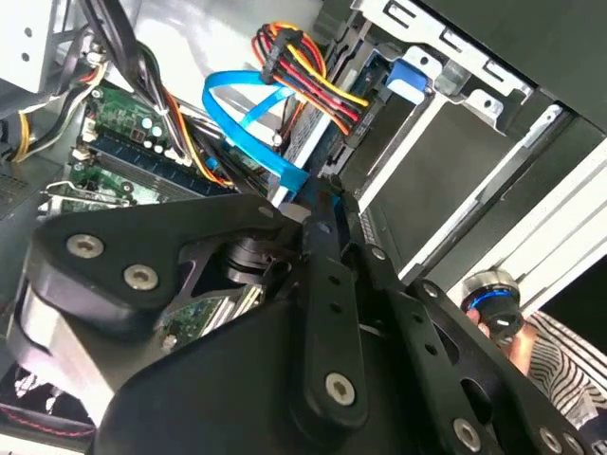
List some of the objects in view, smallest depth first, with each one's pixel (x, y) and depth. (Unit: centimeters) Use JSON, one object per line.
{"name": "multicolored wire bundle", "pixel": [295, 61], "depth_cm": 16.3}
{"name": "black cable bundle", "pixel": [71, 61], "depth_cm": 22.1}
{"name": "multicolored wire bundle", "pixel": [174, 118], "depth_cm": 25.3}
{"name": "black cable bundle", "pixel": [63, 118], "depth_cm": 30.3}
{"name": "green circuit board", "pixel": [118, 111], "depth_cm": 30.5}
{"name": "green circuit board", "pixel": [92, 177], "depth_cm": 33.8}

